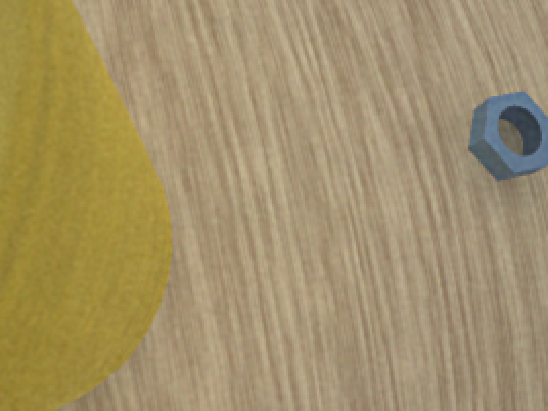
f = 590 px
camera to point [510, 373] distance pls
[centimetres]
14.0 centimetres
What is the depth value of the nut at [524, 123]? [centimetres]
14.7 centimetres
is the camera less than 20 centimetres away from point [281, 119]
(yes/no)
yes
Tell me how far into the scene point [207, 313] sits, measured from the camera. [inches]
5.3 inches
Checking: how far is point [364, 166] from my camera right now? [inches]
5.7 inches
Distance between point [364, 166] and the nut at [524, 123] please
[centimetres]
4.6 centimetres
